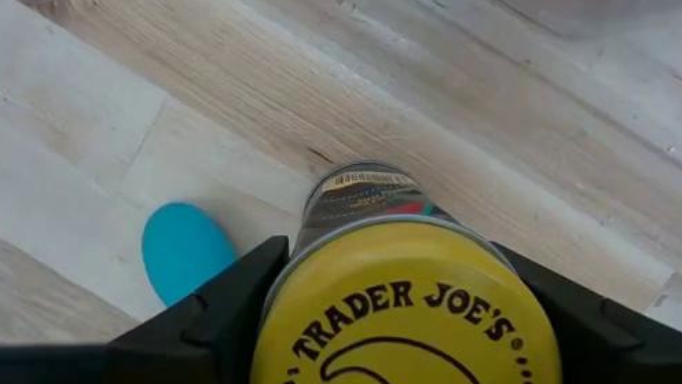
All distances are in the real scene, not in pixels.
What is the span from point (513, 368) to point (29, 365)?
60 millimetres

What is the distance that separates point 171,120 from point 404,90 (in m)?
0.09

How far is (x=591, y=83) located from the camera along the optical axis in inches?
6.43

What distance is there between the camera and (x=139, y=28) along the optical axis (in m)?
0.17

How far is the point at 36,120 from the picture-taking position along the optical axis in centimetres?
17.6

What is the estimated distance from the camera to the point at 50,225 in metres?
0.18

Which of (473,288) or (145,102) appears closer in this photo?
(473,288)

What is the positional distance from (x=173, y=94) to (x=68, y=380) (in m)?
0.15

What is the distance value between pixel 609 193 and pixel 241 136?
5.60 inches

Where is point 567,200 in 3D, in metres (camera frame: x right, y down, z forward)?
(0.086, 0.003, 0.169)

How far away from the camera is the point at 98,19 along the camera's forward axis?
0.17 meters

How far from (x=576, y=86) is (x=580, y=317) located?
0.407 ft

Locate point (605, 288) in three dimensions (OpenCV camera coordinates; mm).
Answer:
(103, 37, 173)

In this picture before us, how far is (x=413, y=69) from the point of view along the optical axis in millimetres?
166

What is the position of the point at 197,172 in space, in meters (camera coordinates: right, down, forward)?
(-0.056, -0.008, 0.175)

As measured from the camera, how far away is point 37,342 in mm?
188

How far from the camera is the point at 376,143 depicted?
0.17 meters

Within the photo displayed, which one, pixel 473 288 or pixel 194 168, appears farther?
pixel 194 168

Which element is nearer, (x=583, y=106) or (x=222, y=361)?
(x=222, y=361)

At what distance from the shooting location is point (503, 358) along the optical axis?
0.214 feet

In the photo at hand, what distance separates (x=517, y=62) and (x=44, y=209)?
0.19m
